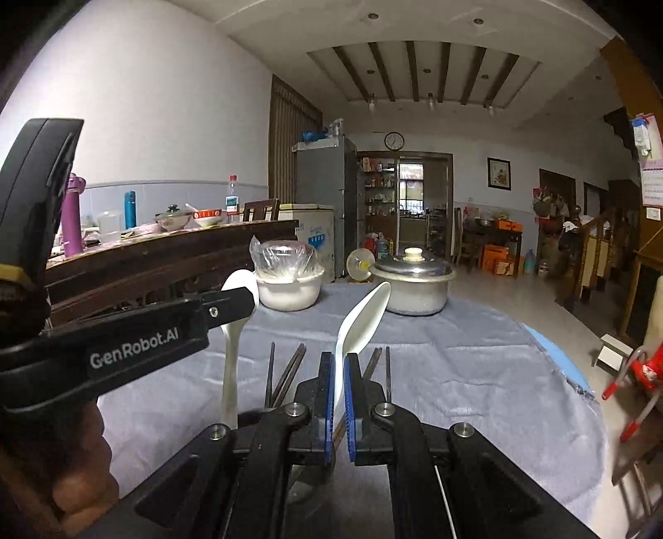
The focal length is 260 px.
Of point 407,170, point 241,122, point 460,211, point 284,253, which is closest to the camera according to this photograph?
point 284,253

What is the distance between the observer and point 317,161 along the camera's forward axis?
2838 mm

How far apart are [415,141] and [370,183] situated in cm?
122.8

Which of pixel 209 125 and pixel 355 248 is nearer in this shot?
pixel 209 125

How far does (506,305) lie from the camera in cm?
223.2

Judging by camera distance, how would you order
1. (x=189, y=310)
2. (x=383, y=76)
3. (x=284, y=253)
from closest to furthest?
1. (x=189, y=310)
2. (x=284, y=253)
3. (x=383, y=76)

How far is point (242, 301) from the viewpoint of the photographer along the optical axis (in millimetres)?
147

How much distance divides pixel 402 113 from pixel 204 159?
3.809 metres

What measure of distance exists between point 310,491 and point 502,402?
0.266 meters

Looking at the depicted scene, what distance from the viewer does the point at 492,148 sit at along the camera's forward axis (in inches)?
136.42

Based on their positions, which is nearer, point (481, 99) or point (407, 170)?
point (481, 99)

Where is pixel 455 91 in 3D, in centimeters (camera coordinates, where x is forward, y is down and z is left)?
(253.7, -293.0, -174.3)

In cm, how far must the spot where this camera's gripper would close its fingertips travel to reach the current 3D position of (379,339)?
34.5

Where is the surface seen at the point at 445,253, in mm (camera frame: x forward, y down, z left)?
(4445, -735, -2050)

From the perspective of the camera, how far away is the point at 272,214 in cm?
146.7

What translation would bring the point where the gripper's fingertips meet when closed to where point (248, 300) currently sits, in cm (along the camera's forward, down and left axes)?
(2.3, -3.1, 5.6)

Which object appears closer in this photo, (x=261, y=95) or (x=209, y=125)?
(x=209, y=125)

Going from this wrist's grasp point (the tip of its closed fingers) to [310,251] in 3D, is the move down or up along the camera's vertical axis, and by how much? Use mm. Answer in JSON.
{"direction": "up", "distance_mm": 134}

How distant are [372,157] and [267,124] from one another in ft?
8.417

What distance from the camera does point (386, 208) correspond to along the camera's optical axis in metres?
4.609

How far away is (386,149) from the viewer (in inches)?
162.39

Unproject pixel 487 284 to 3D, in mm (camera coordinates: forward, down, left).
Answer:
(2976, -108, -2029)

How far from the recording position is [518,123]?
9.436ft

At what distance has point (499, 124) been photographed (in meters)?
3.216

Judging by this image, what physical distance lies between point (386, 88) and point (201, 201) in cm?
307.4

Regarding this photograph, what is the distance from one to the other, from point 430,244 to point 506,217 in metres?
1.634

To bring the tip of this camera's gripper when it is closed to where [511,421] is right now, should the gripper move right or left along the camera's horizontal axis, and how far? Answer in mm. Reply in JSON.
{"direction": "right", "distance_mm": 217}
